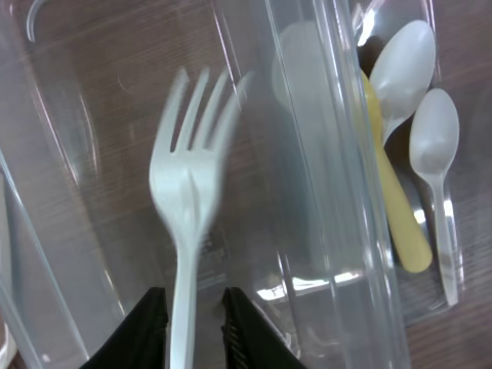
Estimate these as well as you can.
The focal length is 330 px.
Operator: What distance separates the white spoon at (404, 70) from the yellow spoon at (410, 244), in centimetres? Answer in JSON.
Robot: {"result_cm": 11.7}
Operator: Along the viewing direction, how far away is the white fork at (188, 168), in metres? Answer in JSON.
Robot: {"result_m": 0.205}
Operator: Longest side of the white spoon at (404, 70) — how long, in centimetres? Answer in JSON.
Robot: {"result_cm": 5.9}
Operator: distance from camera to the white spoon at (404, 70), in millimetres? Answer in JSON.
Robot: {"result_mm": 203}
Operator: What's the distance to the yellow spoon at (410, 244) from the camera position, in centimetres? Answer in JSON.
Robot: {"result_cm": 23.0}
